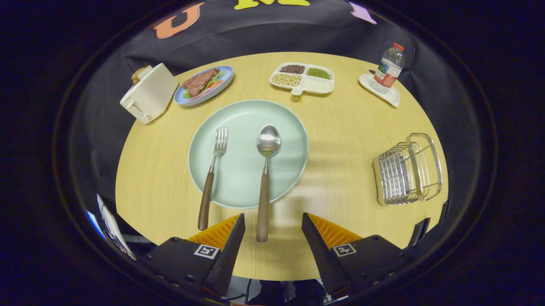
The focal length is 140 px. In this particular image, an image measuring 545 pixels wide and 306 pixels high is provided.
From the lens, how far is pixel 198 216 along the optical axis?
190mm

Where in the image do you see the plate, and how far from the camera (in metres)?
[242, 170], 0.219 metres

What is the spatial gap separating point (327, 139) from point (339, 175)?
7.8cm

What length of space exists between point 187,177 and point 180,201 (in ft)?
0.190

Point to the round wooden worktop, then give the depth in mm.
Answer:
[349, 127], 242 mm

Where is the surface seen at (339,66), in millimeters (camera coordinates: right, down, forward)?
(230, -380, 354)

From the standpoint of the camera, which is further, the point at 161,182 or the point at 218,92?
the point at 218,92

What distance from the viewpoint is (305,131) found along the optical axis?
0.694 feet

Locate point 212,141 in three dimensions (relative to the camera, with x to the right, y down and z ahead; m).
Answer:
(-0.123, -0.034, 0.244)

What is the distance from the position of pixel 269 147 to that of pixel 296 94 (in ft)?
0.486

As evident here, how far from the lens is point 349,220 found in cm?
17.1

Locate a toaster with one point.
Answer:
(149, 94)

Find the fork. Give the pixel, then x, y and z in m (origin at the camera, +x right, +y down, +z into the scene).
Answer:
[211, 174], at (-0.099, 0.032, 0.191)

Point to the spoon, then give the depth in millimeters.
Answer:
(265,170), 199 millimeters

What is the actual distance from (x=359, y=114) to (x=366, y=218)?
248 millimetres

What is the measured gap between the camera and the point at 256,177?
0.694 feet

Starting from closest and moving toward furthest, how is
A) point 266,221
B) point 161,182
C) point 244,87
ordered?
point 266,221
point 161,182
point 244,87

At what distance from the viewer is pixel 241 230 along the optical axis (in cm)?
11.9

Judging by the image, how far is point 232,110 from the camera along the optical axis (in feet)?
0.835

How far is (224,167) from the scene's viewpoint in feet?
0.731

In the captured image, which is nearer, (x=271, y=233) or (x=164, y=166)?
(x=271, y=233)

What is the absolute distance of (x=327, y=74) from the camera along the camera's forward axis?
1.011ft

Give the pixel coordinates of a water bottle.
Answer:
(389,66)
